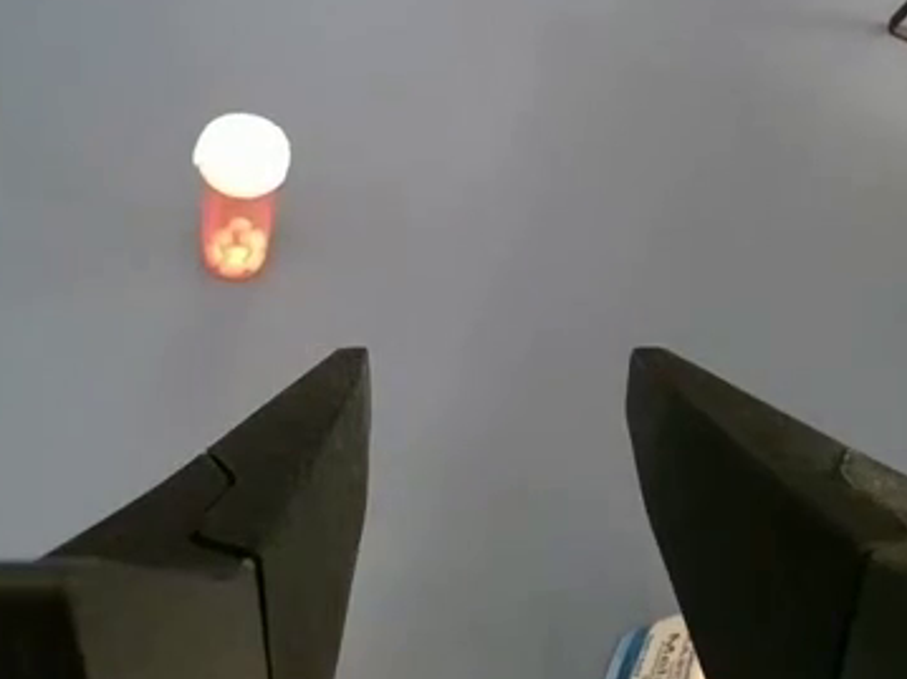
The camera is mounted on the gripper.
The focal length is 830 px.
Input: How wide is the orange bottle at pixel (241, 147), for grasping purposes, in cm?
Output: 2.2 cm
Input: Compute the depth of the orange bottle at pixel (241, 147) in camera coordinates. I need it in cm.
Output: 24.4 cm
